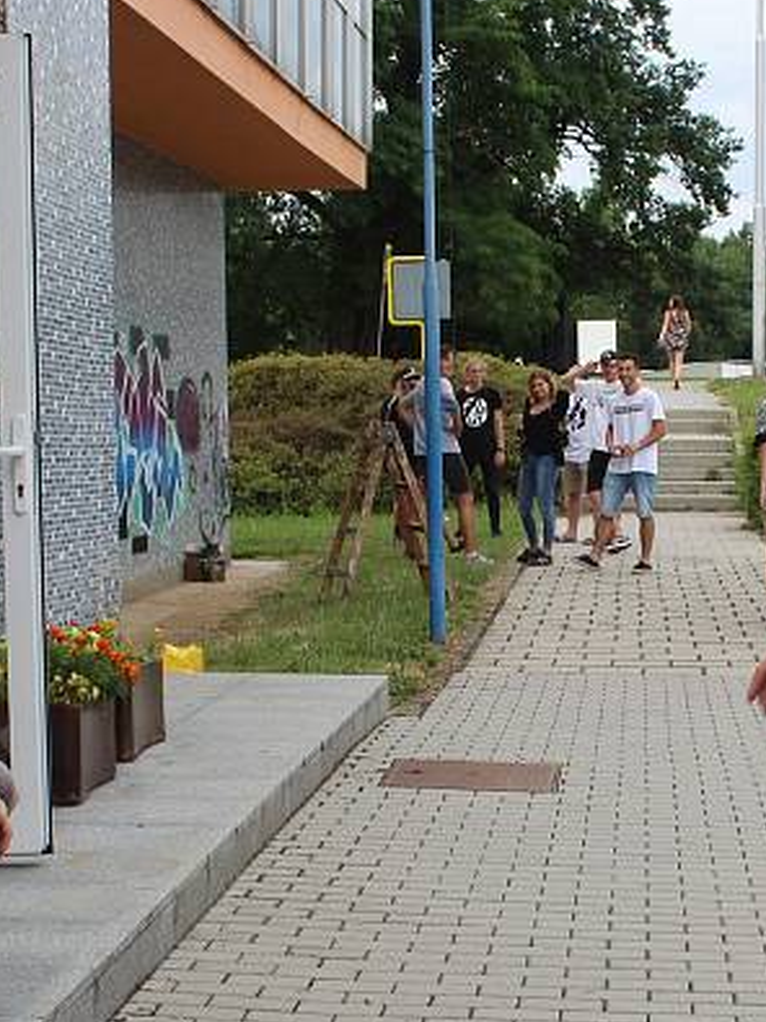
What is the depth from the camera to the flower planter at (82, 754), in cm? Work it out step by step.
Edges: (73, 703), (77, 805)
True span parallel to the image plane ~ 36.2 cm
Span in pixels = sqrt((77 - 73)**2 + (805 - 703)**2) = 102 px
Focal length ~ 2170 px
Depth = focal length * true span / span in pixels = 2170 * 36.2 / 102 = 770.1 cm
